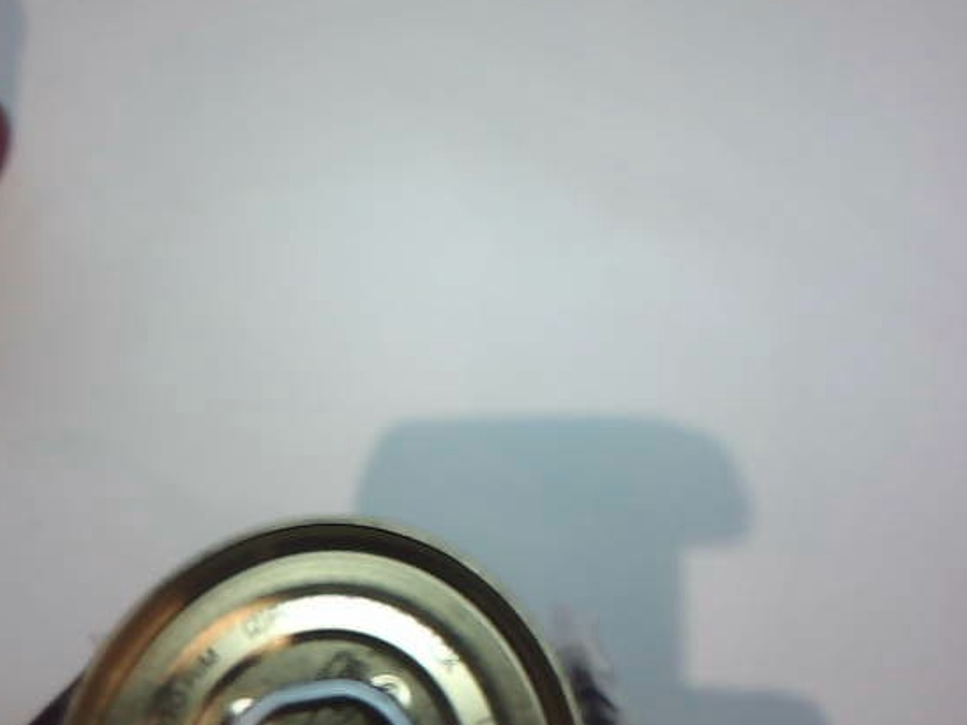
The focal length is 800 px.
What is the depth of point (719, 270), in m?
0.20
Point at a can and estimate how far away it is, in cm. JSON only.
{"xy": [322, 648], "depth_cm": 8.6}
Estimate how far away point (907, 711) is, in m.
0.16
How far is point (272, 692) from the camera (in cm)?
8.3
